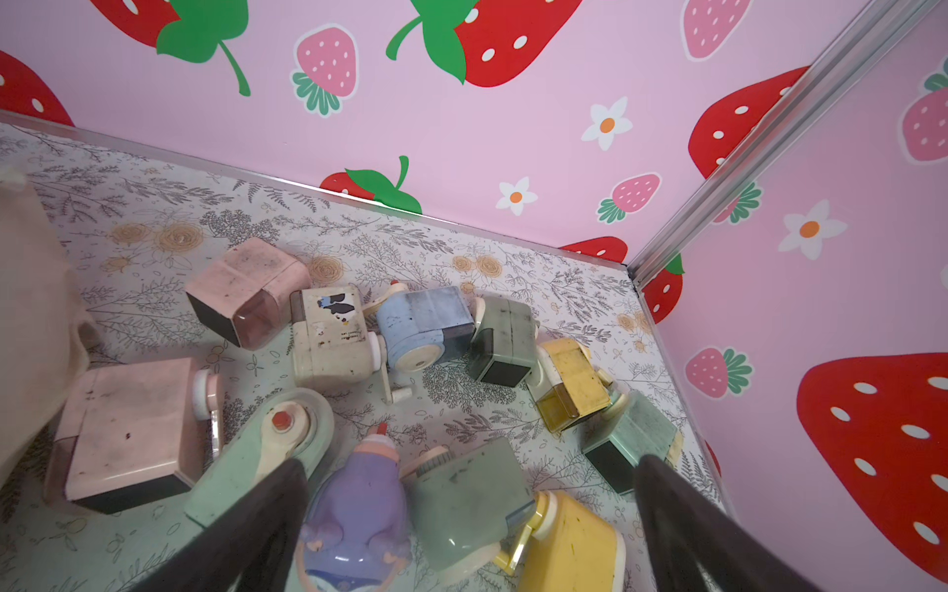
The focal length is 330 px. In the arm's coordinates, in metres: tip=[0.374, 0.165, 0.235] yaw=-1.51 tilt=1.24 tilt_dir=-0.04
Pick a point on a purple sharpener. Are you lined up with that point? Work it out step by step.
Purple sharpener: pixel (353, 512)
Spot straight below the gripper: (395, 555)
Offset right in the picture ≈ -0.029 m
Offset up in the picture ≈ 0.017 m
Picture right, in the arm's axes = (cos(yaw), sin(yaw)) = (cos(-1.51), sin(-1.51)) = (0.061, -0.998)
Picture up, in the arm's axes = (-sin(yaw), cos(yaw)) = (0.998, 0.061)
Move = offset right × picture right + offset up × picture up = -0.029 × (0.061, -0.998) + 0.017 × (0.998, 0.061) = (0.015, 0.030) m
Goal = tip + move = (0.374, 0.165) + (0.015, 0.030) = (0.389, 0.195) m
Length of the move = √(0.015² + 0.030²) = 0.034 m
Lined up (within 0.02 m)? 0.034 ≥ 0.02, so no
